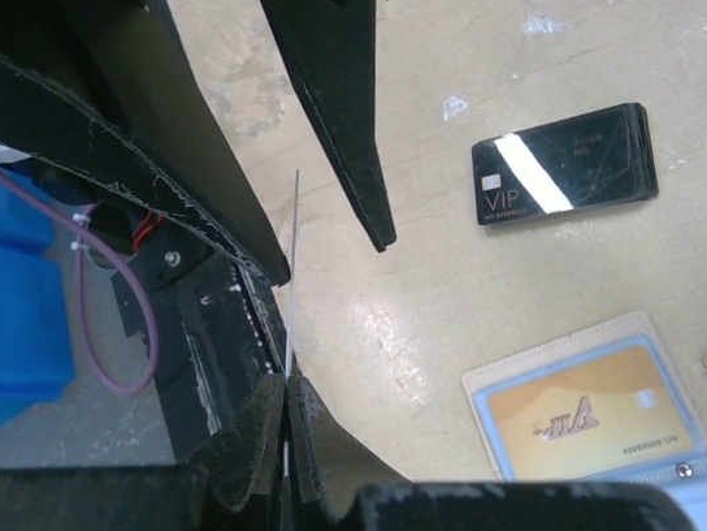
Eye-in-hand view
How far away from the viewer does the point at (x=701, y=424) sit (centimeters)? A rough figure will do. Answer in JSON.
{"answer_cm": 29}
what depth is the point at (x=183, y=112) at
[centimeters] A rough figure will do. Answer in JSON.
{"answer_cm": 13}
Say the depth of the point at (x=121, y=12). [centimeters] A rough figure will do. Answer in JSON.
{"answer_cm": 12}
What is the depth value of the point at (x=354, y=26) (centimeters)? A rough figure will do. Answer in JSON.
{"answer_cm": 10}
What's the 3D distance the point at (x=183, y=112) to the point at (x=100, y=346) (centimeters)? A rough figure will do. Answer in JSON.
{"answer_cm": 44}
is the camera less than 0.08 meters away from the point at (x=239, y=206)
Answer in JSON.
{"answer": false}
